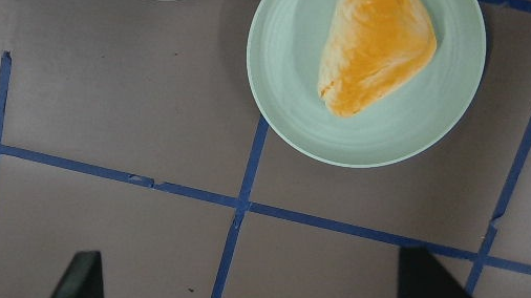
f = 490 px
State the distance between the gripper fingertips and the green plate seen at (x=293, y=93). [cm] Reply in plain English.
Around 28.6 cm to the green plate seen at (x=293, y=93).
